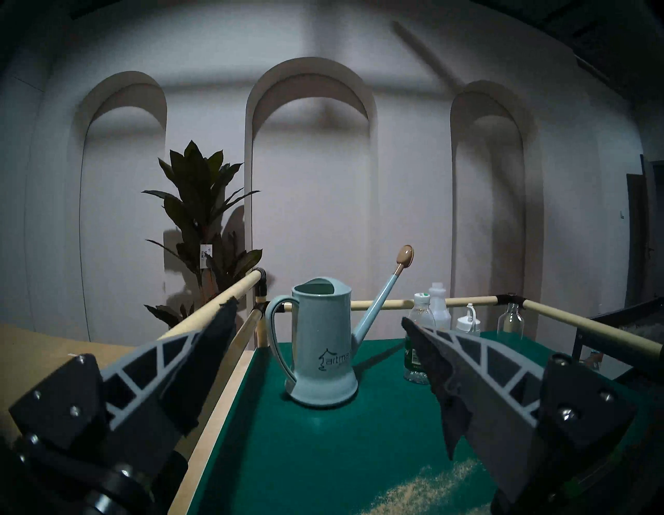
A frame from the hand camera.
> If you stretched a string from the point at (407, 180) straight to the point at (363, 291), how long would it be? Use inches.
30.7 in
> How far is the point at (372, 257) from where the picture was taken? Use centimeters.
165.4 cm
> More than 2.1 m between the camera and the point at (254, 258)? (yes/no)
no
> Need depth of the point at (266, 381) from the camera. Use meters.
0.512 m
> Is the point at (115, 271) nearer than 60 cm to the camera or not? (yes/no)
no
